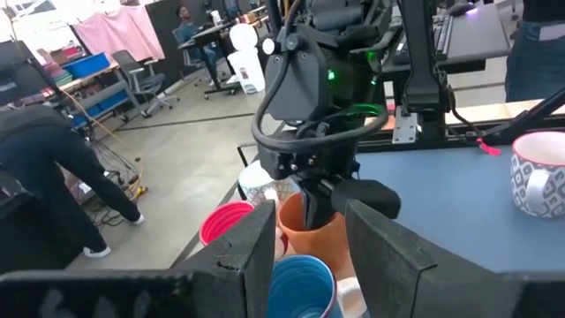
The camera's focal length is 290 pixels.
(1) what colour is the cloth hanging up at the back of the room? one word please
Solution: pink
(2) How far ahead along the tool axis is the orange mug at (311, 235) from the TCP? (Unit: centimetres) Roughly is fine.
Solution: 20 cm more.
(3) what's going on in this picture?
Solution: a black robot arm is reaching down into a group of colourful mugs on a table, with people and desks in the background of a workshop-like room.
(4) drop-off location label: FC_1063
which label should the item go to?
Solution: it should go to FC_1063.
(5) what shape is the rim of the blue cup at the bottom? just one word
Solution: round
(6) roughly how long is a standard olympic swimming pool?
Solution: 50 metres
